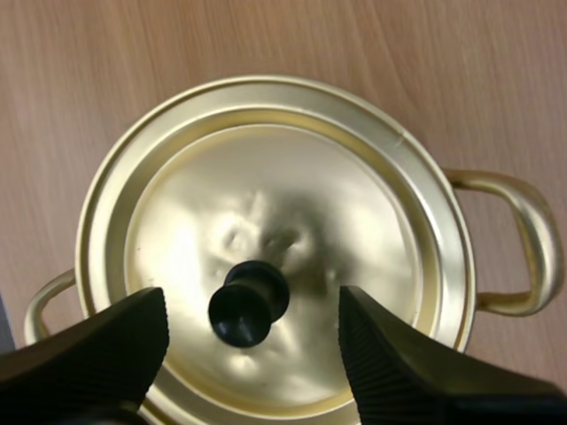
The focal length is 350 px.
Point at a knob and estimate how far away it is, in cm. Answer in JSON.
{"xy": [248, 300], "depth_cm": 12.2}
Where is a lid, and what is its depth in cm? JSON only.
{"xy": [301, 194], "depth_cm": 15.0}
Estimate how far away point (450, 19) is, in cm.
18.7
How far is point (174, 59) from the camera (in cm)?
22.0
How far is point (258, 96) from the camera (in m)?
0.14
